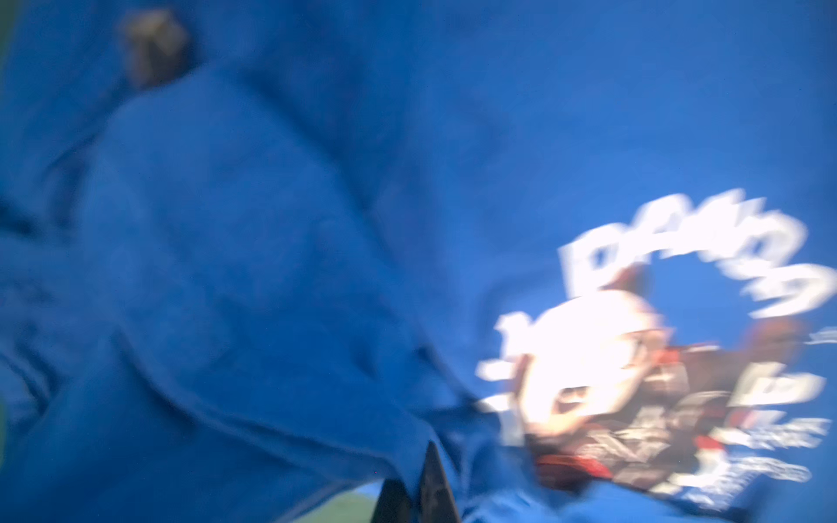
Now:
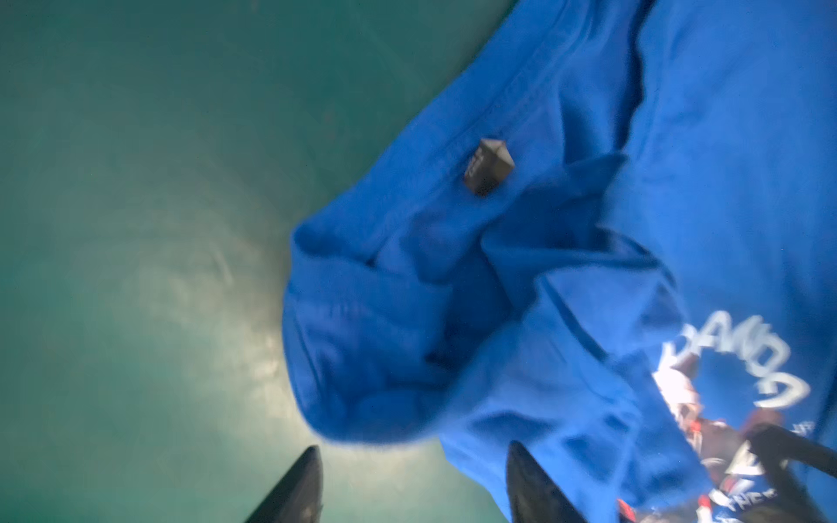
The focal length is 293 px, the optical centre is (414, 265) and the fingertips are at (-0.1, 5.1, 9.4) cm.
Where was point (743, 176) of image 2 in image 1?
out of view
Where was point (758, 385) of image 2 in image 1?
[752, 289]
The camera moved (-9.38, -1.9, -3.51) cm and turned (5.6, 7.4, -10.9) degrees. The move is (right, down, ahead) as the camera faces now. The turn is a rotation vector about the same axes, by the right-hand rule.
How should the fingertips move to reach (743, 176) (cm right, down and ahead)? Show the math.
Same point in image 1: out of view, so can't triangulate
Depth ≈ 15.1 cm
Right of the camera ≈ 17.0 cm
Down from the camera ≈ -4.3 cm
From the fingertips = (right, down, depth) − fingertips = (17.0, -4.3, 15.1) − (-0.1, 5.1, 9.4) = (17.1, -9.4, 5.7) cm
Would closing now pinch that exact spot? no
